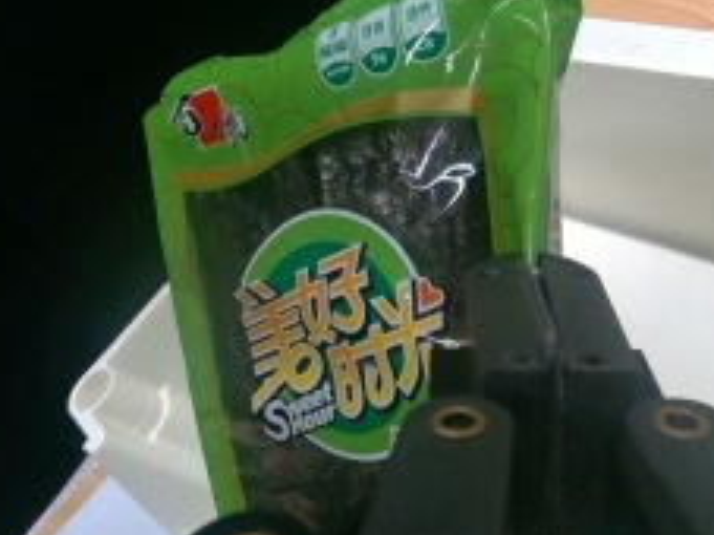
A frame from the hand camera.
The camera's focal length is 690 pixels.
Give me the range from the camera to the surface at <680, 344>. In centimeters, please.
22.1 cm

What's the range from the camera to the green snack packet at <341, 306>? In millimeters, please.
134 mm

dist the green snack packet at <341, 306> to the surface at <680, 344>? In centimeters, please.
14.4 cm

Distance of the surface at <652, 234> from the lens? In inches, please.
9.8 in

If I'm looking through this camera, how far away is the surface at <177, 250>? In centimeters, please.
16.0 cm

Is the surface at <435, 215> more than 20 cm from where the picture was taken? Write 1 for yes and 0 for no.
0

